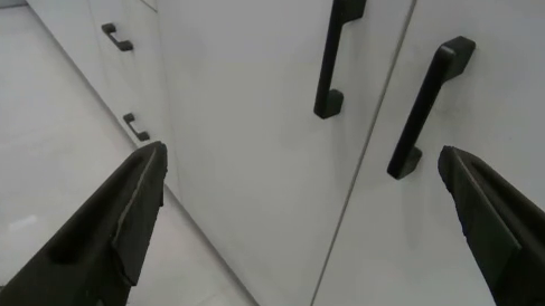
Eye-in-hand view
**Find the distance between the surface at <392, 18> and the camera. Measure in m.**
0.253

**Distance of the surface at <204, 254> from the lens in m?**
0.877

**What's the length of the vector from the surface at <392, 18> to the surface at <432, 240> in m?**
0.175

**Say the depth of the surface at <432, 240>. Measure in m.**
0.291

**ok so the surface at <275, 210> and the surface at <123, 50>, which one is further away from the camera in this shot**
surface at <123, 50>

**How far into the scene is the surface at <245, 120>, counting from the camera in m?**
0.463

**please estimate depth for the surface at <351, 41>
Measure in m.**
0.286

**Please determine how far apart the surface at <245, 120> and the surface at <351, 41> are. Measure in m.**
0.206

